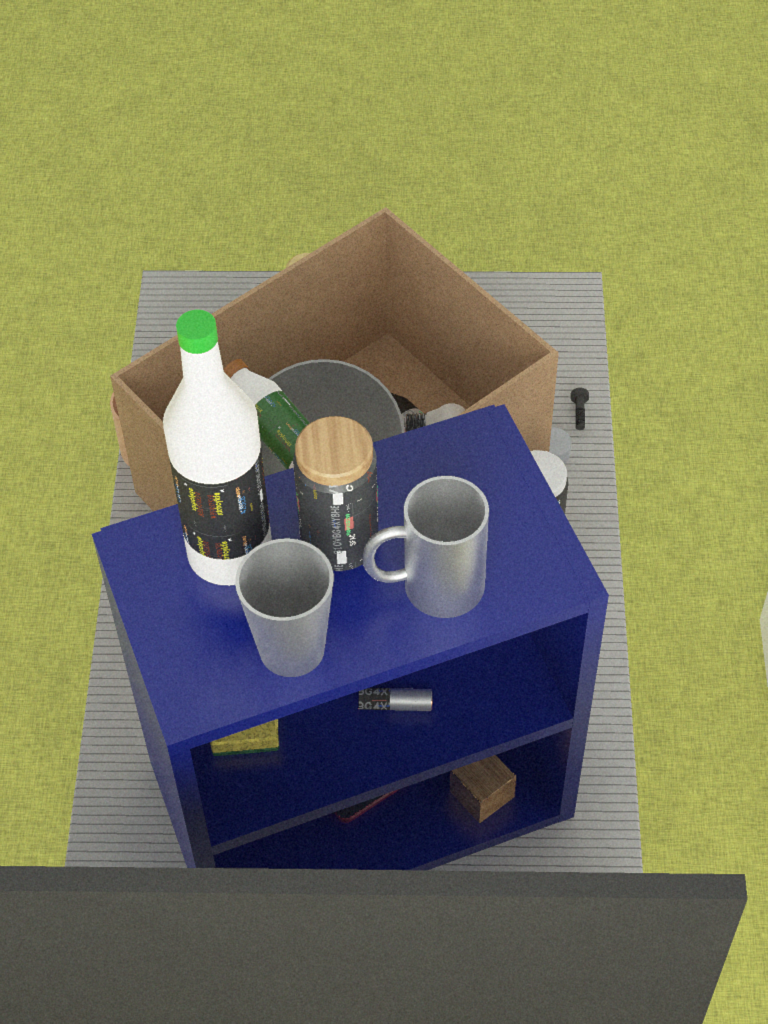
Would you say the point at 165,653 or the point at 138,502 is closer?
the point at 165,653

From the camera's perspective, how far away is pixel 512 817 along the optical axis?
1910 mm

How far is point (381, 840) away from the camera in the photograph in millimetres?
1897

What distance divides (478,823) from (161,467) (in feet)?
1.75

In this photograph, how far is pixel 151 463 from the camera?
2068 millimetres

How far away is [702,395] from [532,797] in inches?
63.42

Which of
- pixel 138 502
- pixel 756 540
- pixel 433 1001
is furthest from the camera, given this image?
pixel 756 540

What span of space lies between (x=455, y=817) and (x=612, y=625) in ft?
1.02

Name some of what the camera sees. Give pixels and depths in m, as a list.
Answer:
- cup (287, 593): 1.530 m
- mug (437, 564): 1.498 m

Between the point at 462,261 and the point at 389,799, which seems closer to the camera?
the point at 389,799

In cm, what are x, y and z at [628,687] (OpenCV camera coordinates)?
(27.3, 19.6, 202.0)

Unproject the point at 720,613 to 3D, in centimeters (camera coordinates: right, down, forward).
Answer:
(57.7, 17.4, 310.4)

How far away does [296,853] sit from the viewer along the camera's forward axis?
189.0 centimetres

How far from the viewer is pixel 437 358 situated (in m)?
2.25

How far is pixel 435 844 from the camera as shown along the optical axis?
6.213ft

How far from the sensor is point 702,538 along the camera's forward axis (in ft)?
10.48

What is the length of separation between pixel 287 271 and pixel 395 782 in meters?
0.67

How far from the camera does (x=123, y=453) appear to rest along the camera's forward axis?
2.20 meters
